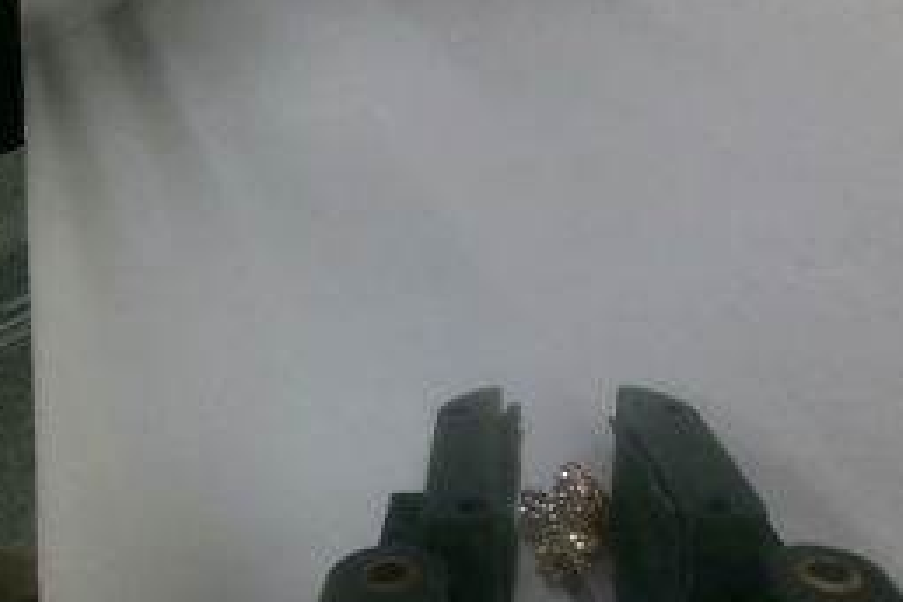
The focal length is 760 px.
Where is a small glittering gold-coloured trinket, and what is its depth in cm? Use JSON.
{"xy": [561, 519], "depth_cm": 9.4}
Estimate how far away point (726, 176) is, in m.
0.146
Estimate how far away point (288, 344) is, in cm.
14.8
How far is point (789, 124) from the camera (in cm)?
15.0
